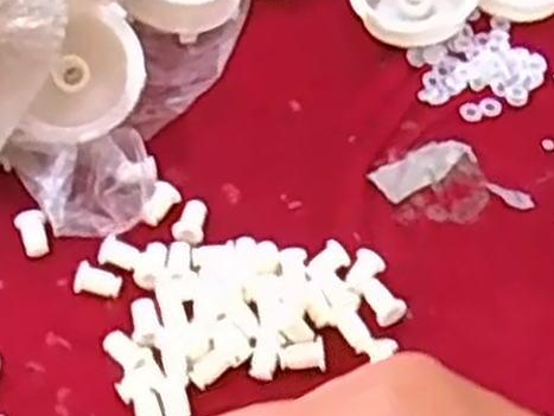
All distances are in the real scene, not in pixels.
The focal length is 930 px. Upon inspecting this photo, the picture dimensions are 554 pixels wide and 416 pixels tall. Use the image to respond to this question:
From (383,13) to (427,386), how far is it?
26.8cm

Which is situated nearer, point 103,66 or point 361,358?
point 361,358

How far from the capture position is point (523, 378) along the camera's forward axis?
325 millimetres

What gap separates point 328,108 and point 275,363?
128 millimetres

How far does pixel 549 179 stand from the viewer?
1.250 ft

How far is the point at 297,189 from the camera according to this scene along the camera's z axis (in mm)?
378

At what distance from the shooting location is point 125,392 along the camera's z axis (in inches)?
12.47

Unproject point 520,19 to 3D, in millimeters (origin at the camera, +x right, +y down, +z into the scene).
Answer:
(115, -90, 440)

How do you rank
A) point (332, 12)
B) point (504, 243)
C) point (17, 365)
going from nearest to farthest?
point (17, 365) → point (504, 243) → point (332, 12)

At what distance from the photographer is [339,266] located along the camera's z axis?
34.9 cm

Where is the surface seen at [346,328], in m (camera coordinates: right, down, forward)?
(0.025, 0.043, 0.334)

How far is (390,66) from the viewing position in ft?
1.376

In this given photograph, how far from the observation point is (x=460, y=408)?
198mm

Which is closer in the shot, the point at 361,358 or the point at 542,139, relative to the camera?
the point at 361,358

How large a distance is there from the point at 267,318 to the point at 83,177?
96mm

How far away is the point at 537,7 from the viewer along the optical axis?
0.438 m

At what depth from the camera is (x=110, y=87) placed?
0.378 meters

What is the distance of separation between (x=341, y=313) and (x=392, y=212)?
0.054 metres

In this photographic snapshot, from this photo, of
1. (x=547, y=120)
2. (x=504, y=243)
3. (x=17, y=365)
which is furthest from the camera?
(x=547, y=120)

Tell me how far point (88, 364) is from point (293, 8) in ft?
0.673

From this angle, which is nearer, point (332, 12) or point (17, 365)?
point (17, 365)

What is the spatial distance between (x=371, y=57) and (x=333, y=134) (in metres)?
0.050

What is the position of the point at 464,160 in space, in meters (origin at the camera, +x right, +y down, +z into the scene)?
(0.078, -0.020, 0.388)
